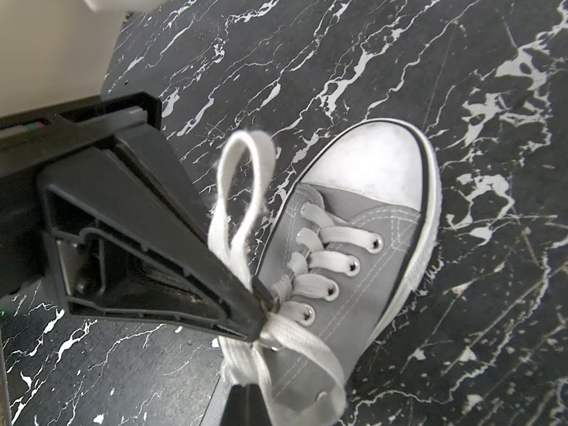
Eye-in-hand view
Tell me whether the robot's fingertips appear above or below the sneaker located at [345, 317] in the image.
below
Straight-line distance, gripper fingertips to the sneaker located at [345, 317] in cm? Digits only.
5.9
